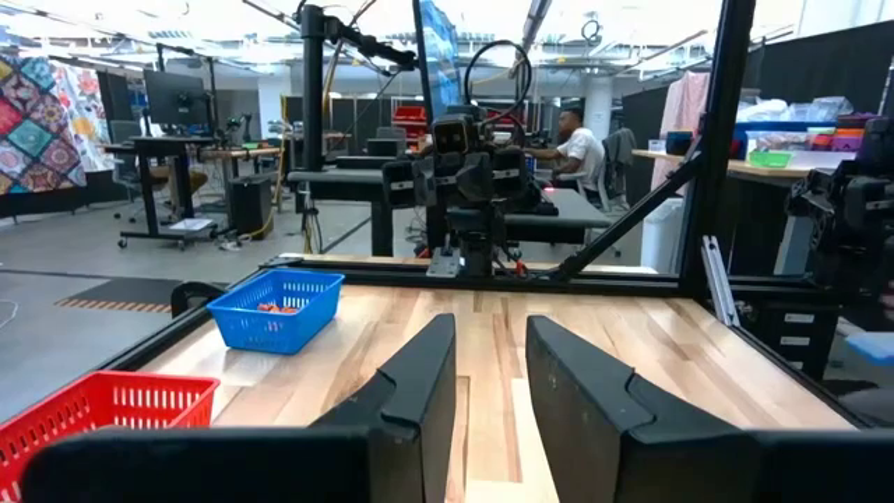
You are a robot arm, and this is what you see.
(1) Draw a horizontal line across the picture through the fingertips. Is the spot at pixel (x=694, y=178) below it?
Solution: no
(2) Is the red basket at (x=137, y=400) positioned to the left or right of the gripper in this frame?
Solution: left
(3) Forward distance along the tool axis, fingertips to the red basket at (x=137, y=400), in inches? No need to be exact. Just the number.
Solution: 8
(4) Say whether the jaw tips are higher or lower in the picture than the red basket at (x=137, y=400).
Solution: higher
